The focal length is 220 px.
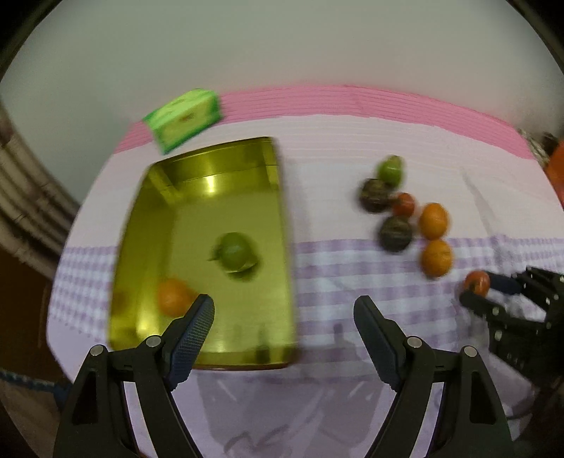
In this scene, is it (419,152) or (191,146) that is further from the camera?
(191,146)

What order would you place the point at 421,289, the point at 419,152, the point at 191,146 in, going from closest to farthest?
the point at 421,289
the point at 419,152
the point at 191,146

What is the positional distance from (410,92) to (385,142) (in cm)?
27.1

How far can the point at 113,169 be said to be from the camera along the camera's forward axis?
33.9 cm

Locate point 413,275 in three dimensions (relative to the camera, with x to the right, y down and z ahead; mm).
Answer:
(128, 37, 184)

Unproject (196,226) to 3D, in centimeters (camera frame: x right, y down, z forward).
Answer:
(-10.0, -1.3, 23.8)

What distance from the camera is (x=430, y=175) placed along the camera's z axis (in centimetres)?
24.4

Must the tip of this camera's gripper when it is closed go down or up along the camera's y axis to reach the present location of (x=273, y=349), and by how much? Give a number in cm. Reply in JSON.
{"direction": "down", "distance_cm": 6.0}

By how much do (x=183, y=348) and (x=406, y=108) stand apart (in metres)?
0.502

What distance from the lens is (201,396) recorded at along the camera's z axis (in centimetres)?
14.9

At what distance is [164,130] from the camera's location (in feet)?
0.946

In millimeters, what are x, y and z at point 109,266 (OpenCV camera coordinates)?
(-236, 39, 223)

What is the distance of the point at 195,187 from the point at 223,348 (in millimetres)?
202

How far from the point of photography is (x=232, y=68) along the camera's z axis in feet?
1.174

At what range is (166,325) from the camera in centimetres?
18.5

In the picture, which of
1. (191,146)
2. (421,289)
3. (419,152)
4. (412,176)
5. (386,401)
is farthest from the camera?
(191,146)

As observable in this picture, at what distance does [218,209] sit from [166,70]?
0.414 m

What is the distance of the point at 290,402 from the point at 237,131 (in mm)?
376

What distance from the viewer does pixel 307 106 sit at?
347 mm

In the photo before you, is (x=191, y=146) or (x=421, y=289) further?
(x=191, y=146)

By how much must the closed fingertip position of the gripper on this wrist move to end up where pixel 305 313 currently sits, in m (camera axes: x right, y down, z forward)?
(0.020, 0.031, 0.051)

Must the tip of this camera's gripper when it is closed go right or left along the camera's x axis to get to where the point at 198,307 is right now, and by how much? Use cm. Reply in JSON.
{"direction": "left", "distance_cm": 4.0}

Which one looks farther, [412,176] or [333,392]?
[412,176]

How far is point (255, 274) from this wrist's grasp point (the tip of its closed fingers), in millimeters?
77

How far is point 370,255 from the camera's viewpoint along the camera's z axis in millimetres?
200

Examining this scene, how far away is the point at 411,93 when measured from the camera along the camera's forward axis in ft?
1.212

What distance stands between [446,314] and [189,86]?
0.620m
